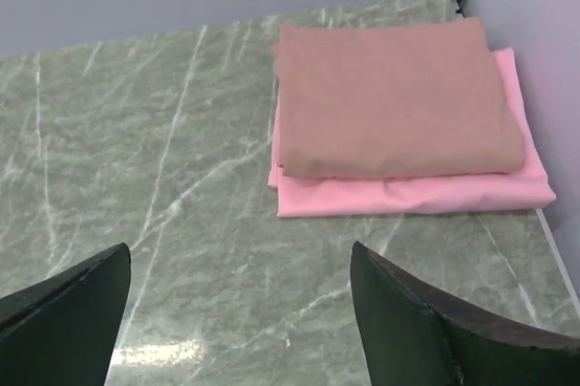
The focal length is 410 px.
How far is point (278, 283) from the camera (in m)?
0.41
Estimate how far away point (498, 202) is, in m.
0.39
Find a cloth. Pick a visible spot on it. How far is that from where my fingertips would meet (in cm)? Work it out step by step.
Where the fingertips would meet: pixel (237, 255), depth ~ 14.9 cm
Cloth: pixel (389, 102), depth ~ 41.8 cm
Forward = object depth - fingertip depth = 41.8 - 14.9 = 26.9 cm
Right of the fingertips ~ 14.5 cm
Down from the fingertips ~ -12.2 cm
Straight-line distance = sqrt(forward**2 + right**2 + down**2) = sqrt(26.9**2 + 14.5**2 + (-12.2)**2) = 32.9 cm
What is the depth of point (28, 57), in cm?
57.9
